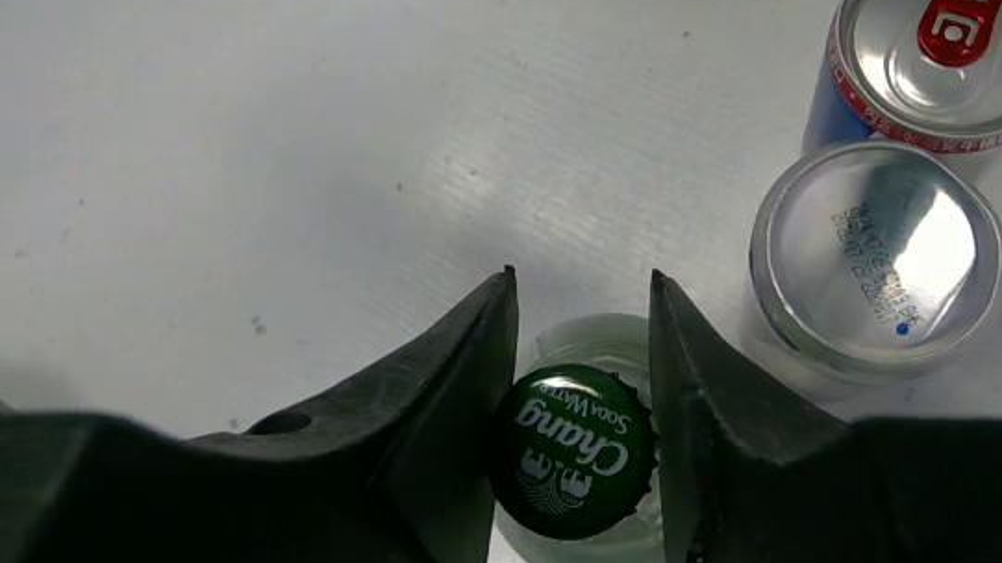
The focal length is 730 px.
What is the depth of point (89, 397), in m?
0.312
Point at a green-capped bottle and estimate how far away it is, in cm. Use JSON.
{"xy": [575, 478], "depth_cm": 10.9}
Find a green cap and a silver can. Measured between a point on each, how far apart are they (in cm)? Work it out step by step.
Green cap: at (575, 436), depth ≈ 11.1 cm
Silver can: at (875, 247), depth ≈ 15.0 cm
Gap in the image plane ≈ 6.6 cm
Depth gap = 15.0 - 11.1 = 3.9 cm
Total distance = √(gap in the image plane² + depth gap²) = √(6.6² + 3.9²) = 7.7 cm
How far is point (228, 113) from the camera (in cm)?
34.5
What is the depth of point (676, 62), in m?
0.317
